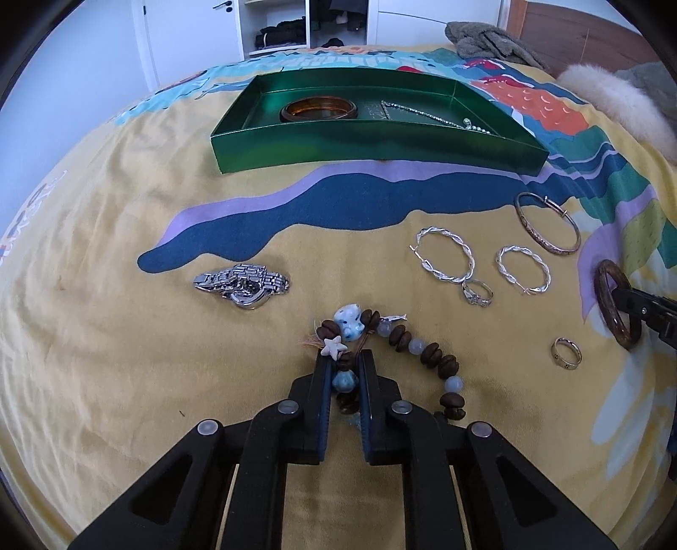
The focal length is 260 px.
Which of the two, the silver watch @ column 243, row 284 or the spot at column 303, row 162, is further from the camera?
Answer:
spot at column 303, row 162
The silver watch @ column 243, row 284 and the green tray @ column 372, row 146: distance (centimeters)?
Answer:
13.5
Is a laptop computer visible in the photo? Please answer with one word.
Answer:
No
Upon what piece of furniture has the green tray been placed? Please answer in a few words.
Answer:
A bed
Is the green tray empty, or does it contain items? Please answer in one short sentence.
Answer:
The green tray contains items.
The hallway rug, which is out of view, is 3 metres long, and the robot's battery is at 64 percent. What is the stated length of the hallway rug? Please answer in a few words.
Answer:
3 metres
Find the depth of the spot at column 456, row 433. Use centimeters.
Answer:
6.9
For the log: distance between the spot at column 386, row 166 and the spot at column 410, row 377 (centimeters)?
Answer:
14.9
